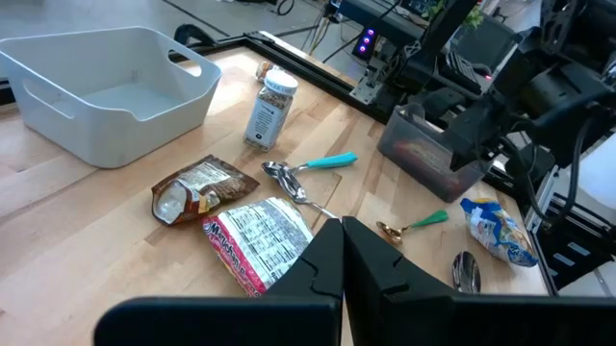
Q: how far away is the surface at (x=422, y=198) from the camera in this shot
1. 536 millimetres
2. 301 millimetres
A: 1. 536 millimetres
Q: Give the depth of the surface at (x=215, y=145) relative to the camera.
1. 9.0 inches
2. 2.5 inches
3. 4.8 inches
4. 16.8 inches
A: 4. 16.8 inches
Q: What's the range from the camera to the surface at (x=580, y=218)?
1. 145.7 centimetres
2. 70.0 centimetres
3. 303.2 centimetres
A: 2. 70.0 centimetres
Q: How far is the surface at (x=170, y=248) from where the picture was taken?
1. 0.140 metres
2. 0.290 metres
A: 2. 0.290 metres
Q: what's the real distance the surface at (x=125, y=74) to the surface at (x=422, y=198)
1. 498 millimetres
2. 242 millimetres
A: 1. 498 millimetres
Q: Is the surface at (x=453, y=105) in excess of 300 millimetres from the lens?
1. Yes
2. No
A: 1. Yes
